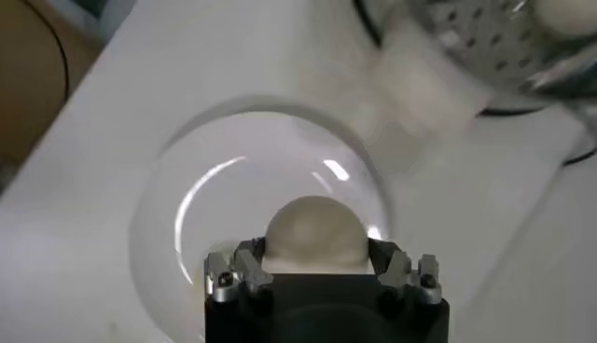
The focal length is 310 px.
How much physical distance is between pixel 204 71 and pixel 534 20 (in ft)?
1.09

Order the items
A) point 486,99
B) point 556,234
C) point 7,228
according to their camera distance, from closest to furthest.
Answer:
point 486,99, point 7,228, point 556,234

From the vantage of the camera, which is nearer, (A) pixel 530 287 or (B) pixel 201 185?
(B) pixel 201 185

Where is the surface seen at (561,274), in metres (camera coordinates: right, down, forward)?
(0.407, 0.160, 0.475)

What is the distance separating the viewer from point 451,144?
1.387 feet

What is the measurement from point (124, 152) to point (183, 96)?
0.311 ft

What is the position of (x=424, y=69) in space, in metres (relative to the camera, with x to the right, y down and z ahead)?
(0.083, -0.070, 0.205)

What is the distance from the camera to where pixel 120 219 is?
362 mm

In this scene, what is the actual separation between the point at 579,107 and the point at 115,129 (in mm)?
639

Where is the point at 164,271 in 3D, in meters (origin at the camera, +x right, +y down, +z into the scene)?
(-0.169, 0.121, 0.373)

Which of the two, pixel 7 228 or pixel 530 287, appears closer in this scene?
pixel 7 228

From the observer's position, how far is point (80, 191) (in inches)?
13.87

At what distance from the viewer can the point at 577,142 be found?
1.493 ft

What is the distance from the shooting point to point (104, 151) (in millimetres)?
353

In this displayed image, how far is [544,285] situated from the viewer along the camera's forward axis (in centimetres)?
47.3

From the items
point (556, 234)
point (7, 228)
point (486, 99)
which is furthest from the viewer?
point (556, 234)

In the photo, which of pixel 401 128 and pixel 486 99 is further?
pixel 401 128

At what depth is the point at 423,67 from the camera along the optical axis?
0.670 feet

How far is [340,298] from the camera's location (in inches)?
5.72

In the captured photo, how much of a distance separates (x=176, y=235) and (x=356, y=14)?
0.36 metres

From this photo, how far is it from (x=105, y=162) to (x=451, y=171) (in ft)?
1.46

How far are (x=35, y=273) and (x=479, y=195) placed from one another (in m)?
0.58

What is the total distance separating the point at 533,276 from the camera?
18.41 inches
